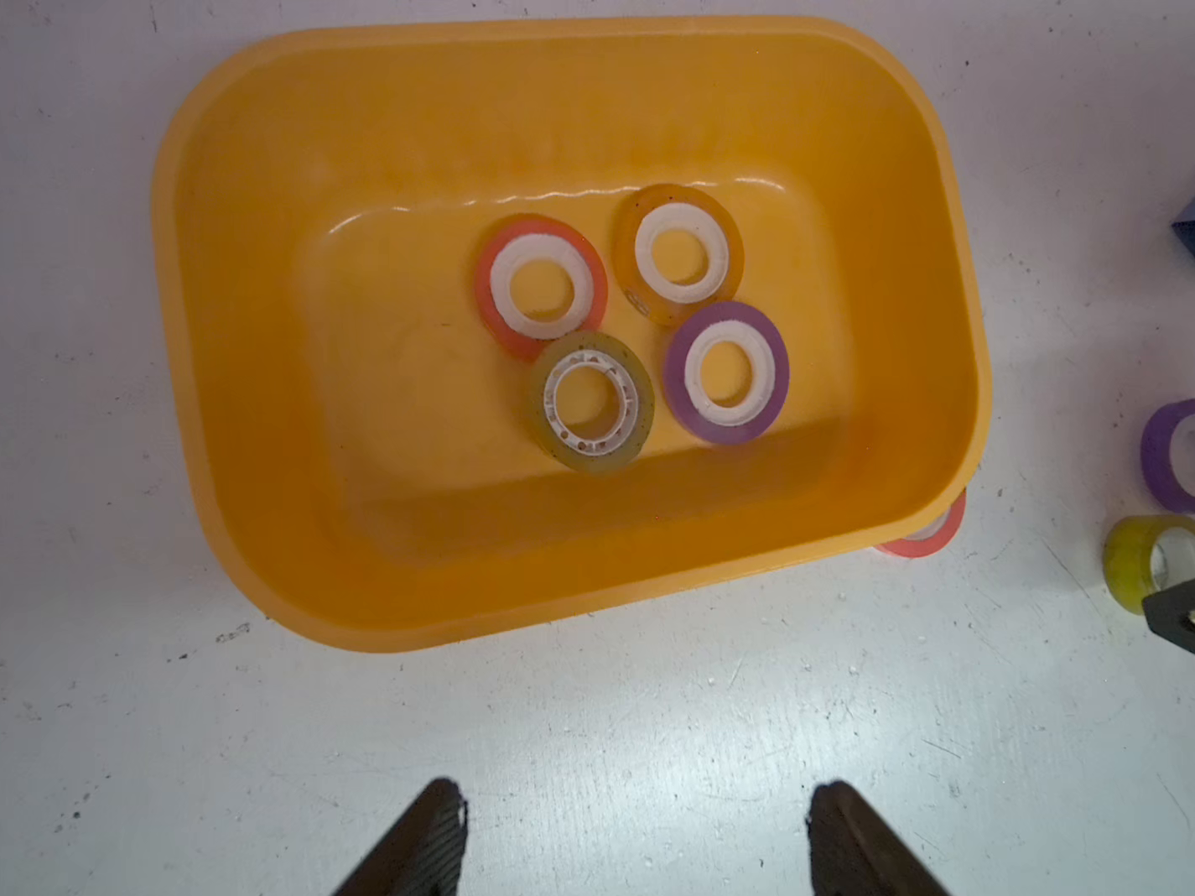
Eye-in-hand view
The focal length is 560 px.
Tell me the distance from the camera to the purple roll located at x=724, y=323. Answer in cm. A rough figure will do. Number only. 23
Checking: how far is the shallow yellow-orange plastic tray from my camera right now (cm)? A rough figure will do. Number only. 22
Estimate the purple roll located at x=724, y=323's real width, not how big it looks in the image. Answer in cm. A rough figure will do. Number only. 5
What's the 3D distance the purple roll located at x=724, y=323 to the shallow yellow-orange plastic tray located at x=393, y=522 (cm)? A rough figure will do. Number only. 15
